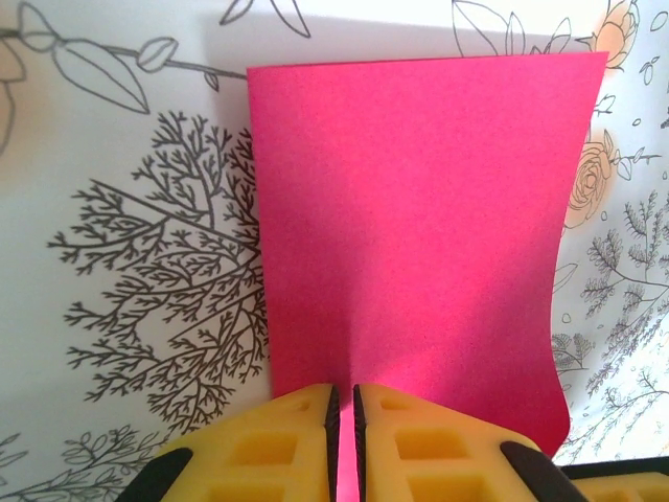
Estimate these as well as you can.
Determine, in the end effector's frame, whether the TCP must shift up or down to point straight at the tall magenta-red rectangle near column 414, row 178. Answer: up
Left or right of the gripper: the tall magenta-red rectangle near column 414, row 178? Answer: right
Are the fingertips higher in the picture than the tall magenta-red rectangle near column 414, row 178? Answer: no
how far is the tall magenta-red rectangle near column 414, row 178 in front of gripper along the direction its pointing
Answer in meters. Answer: 0.014 m
